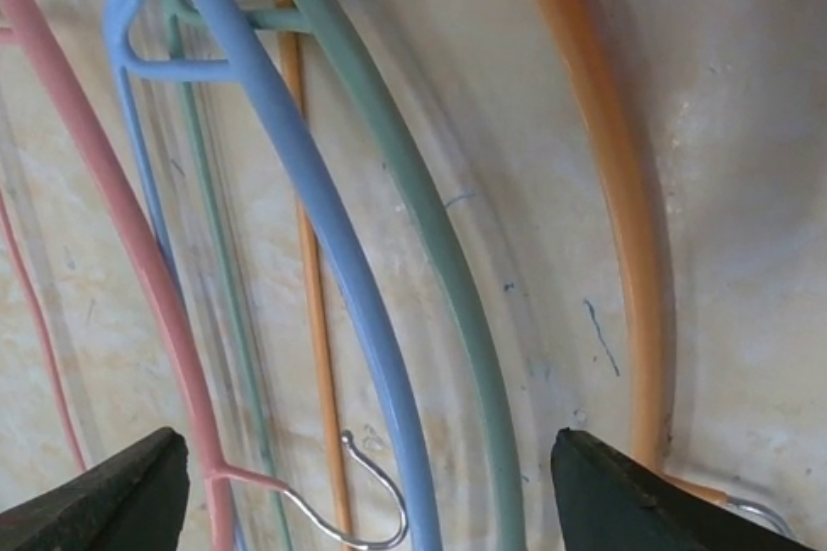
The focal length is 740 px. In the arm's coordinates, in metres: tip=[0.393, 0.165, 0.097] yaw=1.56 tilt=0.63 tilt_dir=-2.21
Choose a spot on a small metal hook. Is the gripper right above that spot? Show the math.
Small metal hook: pixel (326, 526)
Spot straight below the gripper: (518, 295)
Error right in the image: about -0.076 m
Error up in the image: about -0.130 m
Image right, in the arm's axes = (cos(yaw), sin(yaw)) = (cos(1.56), sin(1.56)) = (0.011, 1.000)
Image up, in the arm's axes = (-sin(yaw), cos(yaw)) = (-1.000, 0.011)
Move = error right * image right + error up * image up = -0.076 * (0.011, 1.000) + (-0.130) * (-1.000, 0.011) = (0.129, -0.077) m
Target = tip + move = (0.393, 0.165) + (0.129, -0.077) = (0.522, 0.088) m
Length of the move = sqrt(0.129^2 + (-0.077)^2) = 0.150 m
Lined up (within 0.02 m)? 0.150 >= 0.02, so no
